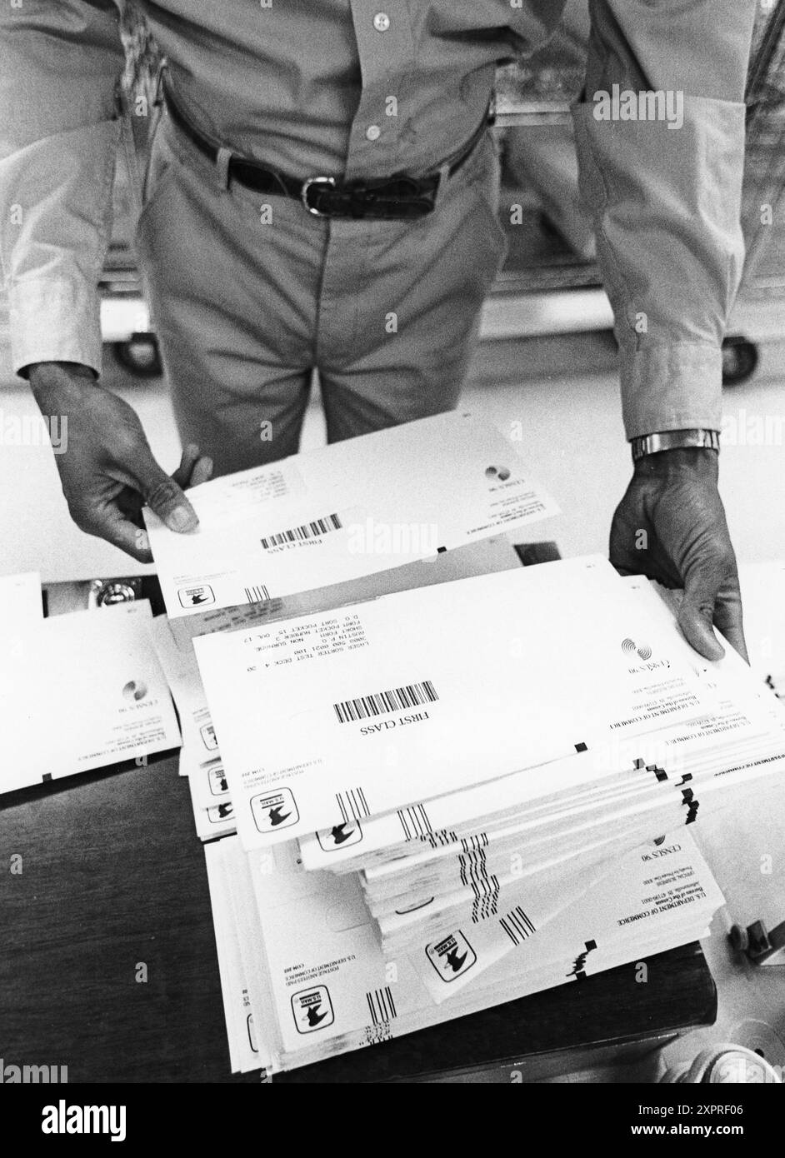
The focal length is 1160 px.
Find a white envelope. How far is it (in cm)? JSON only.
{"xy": [436, 695], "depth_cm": 77.5}
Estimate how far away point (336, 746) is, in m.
0.741
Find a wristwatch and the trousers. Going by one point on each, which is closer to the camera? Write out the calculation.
Wristwatch: at (674, 441), depth ≈ 95.2 cm
Trousers: at (307, 303), depth ≈ 111.6 cm
Comparison: 95.2 < 111.6
Closer: wristwatch
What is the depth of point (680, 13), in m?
0.938
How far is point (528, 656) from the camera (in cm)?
79.8
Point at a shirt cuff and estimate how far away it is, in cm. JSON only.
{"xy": [671, 386], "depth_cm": 95.1}
